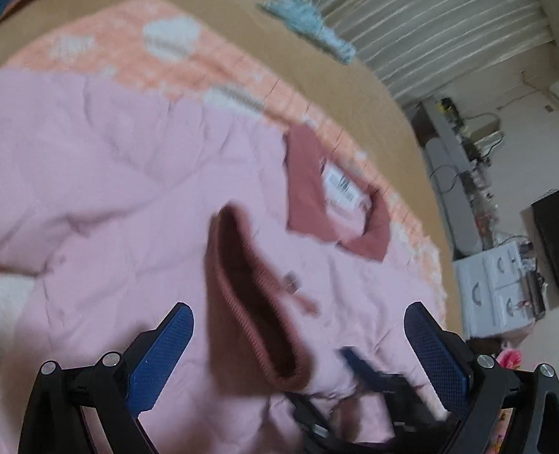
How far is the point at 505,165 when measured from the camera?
157.4cm

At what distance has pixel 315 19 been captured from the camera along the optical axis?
71.4 cm

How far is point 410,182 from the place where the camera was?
784mm

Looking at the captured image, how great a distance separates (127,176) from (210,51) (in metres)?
0.291

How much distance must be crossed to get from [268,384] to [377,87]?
134.8cm

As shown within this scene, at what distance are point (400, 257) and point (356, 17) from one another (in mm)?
2338

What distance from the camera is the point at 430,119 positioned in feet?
6.816

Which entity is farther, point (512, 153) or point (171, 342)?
point (512, 153)

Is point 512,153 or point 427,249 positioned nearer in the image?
point 427,249

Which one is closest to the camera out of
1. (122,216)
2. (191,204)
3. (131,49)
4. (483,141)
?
(122,216)

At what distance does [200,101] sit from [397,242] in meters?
0.438

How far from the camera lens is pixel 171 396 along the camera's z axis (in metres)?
0.132

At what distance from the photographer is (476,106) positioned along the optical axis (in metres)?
2.037

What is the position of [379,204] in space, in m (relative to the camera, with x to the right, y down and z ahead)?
(0.169, -0.040, 0.417)

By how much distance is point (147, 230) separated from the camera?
0.166m

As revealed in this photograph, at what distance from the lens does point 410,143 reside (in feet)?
3.589

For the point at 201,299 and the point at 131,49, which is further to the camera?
the point at 131,49

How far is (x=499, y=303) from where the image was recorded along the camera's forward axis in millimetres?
1027

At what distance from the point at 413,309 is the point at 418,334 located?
0.011m

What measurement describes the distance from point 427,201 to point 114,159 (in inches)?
38.67

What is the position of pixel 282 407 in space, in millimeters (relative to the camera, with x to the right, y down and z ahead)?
(0, 152, 180)

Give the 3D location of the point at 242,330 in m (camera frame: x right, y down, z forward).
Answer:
(-0.029, 0.080, 0.189)

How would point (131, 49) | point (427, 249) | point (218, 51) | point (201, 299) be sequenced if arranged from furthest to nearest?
point (427, 249) > point (218, 51) > point (131, 49) > point (201, 299)
